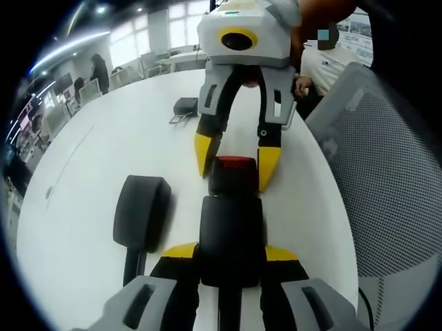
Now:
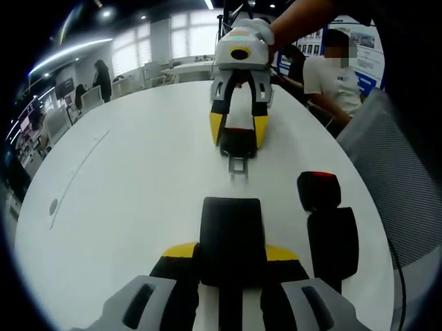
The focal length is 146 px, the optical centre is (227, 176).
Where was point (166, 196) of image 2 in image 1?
[118, 177]
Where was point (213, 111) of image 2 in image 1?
moved
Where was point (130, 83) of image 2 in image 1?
[128, 73]
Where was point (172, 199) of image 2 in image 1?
[121, 179]
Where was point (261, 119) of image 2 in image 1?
moved
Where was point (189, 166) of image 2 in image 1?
[139, 152]
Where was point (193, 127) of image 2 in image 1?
[155, 117]
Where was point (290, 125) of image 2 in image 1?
[250, 109]
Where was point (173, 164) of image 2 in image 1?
[130, 151]
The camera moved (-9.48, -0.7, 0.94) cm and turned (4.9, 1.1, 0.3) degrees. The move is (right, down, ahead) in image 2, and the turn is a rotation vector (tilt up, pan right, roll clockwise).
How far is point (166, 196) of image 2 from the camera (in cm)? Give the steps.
Match in image 1: (118, 177)
Lens distortion: too large to triangulate
Depth by eye ≈ 16.3 cm
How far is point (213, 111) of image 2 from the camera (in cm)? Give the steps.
Match in image 1: it moved, so can't triangulate
Depth by eye ≈ 21.6 cm
